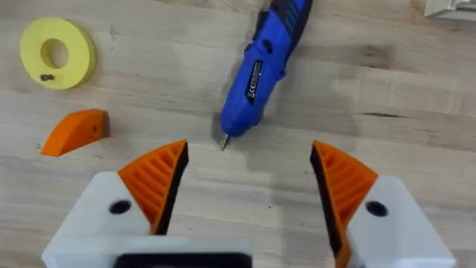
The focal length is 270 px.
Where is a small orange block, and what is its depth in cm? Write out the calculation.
Pixel: (74, 132)
Edges: (43, 143), (109, 116)
Size in pixels = √((109 − 43)² + (143 − 116)²) = 71 px
True size ≈ 8.9 cm
Distance = focal length × true size / size in pixels = 270 × 8.9 / 71 = 33.8 cm
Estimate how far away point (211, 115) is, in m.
0.36
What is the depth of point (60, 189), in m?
0.39
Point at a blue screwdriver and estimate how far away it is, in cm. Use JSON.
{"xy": [256, 71], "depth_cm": 31.2}
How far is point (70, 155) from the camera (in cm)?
38.5
